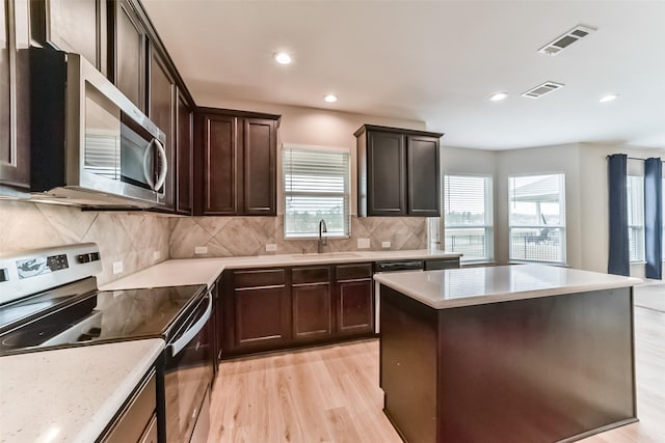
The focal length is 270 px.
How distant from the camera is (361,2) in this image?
1.83 m

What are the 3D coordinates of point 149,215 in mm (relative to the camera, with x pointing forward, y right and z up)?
(2492, -1675, 57)

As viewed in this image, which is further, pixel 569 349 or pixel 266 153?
pixel 266 153

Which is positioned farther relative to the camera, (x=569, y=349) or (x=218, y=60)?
(x=218, y=60)

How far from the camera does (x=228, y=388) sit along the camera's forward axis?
2213 millimetres

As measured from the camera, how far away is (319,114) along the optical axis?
11.7 feet

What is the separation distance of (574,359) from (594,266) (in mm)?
4961

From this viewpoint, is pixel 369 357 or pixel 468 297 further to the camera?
pixel 369 357

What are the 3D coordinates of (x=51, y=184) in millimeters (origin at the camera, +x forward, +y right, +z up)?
(886, -913, 121)

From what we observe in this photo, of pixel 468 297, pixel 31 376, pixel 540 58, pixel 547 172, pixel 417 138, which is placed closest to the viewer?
pixel 31 376

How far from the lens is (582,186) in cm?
509

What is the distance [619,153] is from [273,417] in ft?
24.7

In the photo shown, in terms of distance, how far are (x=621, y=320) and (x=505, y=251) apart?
13.8ft

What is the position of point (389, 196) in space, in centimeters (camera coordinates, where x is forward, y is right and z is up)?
(350, 73, 32)

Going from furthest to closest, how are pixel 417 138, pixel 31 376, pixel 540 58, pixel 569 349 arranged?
1. pixel 417 138
2. pixel 540 58
3. pixel 569 349
4. pixel 31 376

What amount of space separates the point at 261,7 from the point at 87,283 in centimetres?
206

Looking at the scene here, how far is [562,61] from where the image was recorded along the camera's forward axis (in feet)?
8.25

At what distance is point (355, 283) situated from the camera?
118 inches

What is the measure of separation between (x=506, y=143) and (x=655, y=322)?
3.38 m

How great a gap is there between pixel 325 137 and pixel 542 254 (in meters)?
4.90

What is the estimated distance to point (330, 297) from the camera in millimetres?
2924

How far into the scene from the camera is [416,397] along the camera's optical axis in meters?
1.54

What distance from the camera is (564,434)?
1.64 metres
